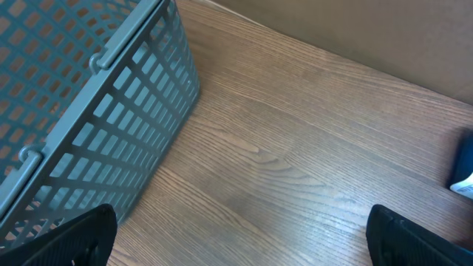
how much further forward from the jaw tips to the basket at (99, 80)
Don't use digits.
=> Six inches
Would you say the end effector should go up or down, in its camera view, to point directly at the basket at (99, 80)?
=> Up
How far sideways must you move the gripper to be aligned with the basket at (99, 80)? Don't use digits.
=> Left five inches
